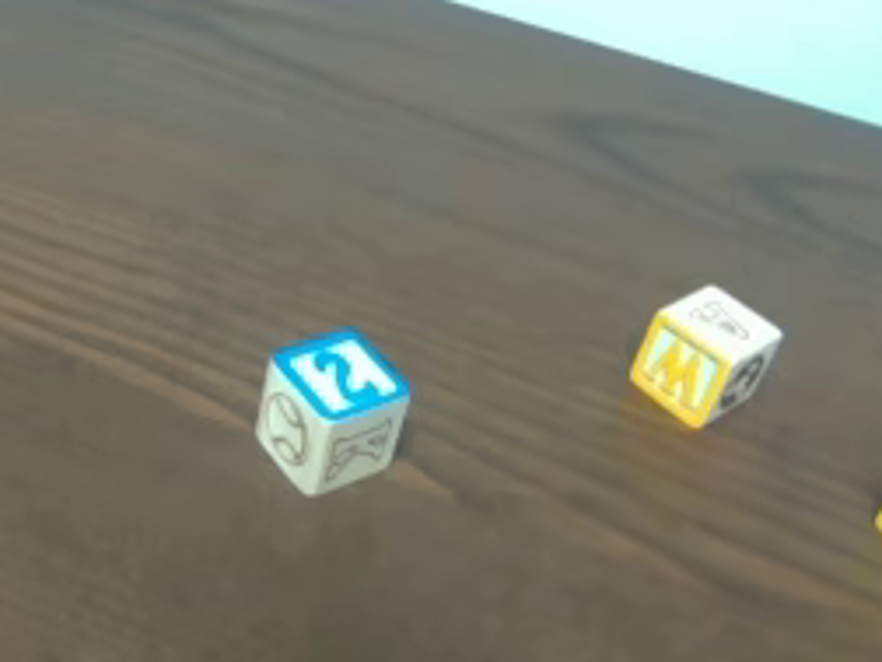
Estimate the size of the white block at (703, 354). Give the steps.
Physical size ≈ 4.0 cm
Endpoints: (669, 407), (739, 302)
Size in the image = √((739 - 669)² + (407 - 302)²) = 126 px
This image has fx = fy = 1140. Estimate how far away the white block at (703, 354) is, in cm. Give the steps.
Distance = focal length · physical size / size in the image = 1140 · 4.0 / 126 = 36.2 cm
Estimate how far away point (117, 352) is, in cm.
34.9
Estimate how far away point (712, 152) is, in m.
0.512
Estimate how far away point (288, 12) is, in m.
0.550
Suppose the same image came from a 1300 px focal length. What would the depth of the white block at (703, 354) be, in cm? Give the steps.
Distance = focal length · physical size / size in the image = 1300 · 4.0 / 126 = 41.3 cm
